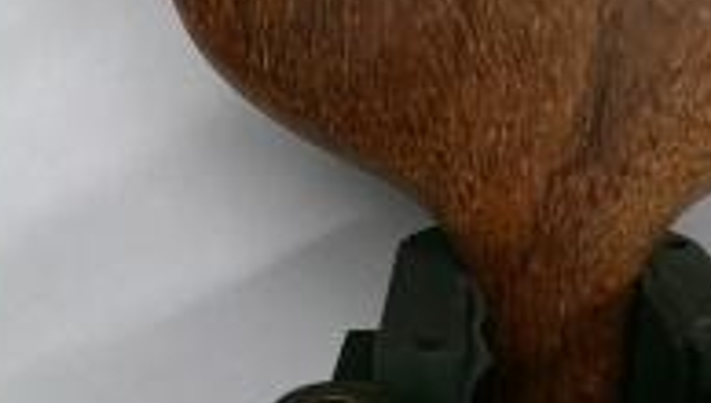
the wooden hairbrush at (558, 93) camera range: 7 cm
the wooden hairbrush at (558, 93)–point (254, 272) distance: 6 cm
point (328, 239) depth (from camera): 11 cm
point (254, 272) camera distance: 11 cm
point (668, 239) camera depth: 9 cm
true distance point (412, 349) to point (328, 239): 4 cm
point (577, 159) depth (from camera): 8 cm
point (668, 239)–point (558, 302) distance: 2 cm
